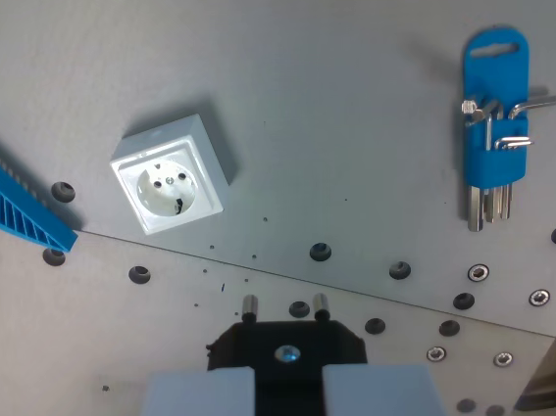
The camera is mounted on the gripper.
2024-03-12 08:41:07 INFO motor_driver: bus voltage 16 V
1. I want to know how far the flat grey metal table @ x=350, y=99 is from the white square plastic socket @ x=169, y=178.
14.2 cm.
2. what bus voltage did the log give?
the log gave a bus voltage of 16 V.
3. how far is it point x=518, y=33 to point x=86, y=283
38.2 cm.
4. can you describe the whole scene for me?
a gripper is looking down at a grey metal surface with round holes and a few screws in it. a white square power socket sits on the left, and a blue holder with metal hex keys lies on the right. part of a blue plastic object also pokes in at the left edge.
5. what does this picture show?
it shows a grey metal work surface seen from above a gripper, with a white power socket and a blue hex key set on it.
